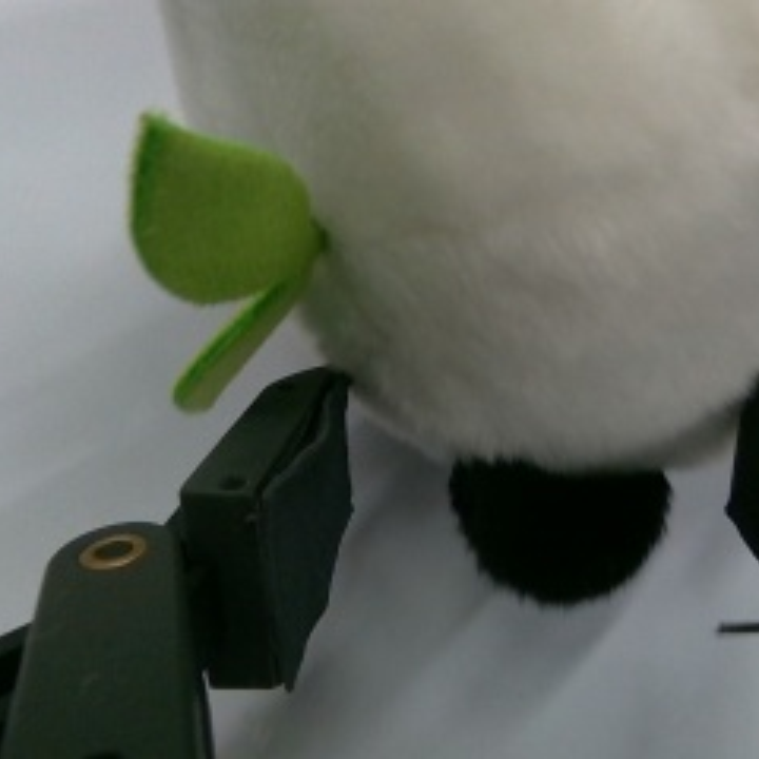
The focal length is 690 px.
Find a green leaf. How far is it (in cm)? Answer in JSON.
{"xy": [219, 260], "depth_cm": 6.6}
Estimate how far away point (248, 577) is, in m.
0.066
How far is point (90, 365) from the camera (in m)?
0.126
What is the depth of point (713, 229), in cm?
9.0
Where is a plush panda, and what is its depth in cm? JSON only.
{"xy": [589, 207], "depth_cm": 8.5}
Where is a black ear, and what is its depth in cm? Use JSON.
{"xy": [561, 529], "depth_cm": 12.5}
